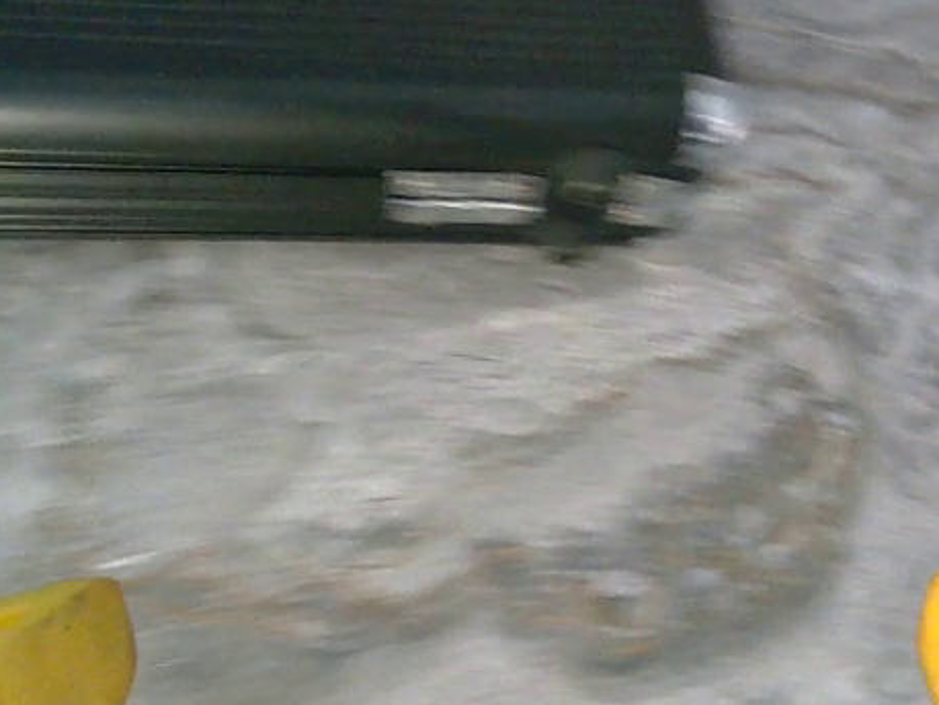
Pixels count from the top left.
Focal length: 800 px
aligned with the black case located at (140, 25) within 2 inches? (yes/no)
No.
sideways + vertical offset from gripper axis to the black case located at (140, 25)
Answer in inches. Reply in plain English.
Shift 3.2 inches to the left and 2.1 inches up.
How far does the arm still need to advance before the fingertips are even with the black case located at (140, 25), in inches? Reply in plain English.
4.3 inches.
